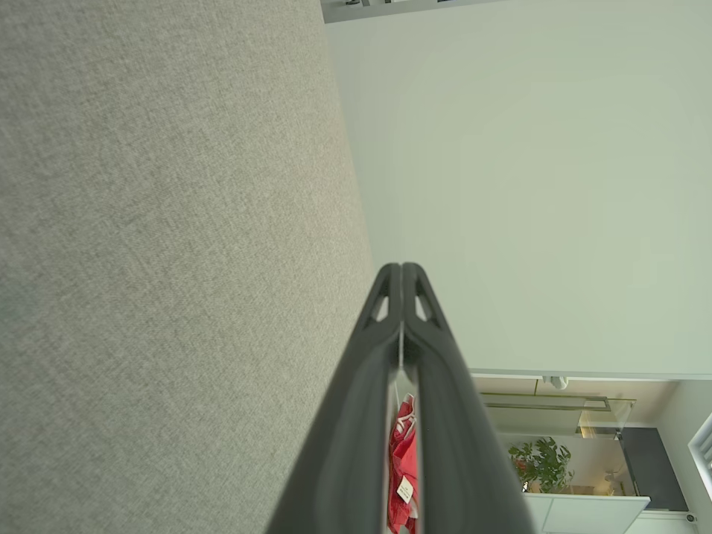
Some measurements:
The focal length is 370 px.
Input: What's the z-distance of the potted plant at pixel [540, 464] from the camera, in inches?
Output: 157.5 in
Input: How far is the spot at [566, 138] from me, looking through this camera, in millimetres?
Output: 639 mm
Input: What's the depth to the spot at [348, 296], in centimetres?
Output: 35.8 cm
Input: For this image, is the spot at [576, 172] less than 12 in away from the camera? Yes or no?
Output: No
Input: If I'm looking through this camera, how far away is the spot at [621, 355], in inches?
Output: 36.9 in
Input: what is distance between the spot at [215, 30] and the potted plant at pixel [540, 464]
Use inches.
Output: 197.9 in
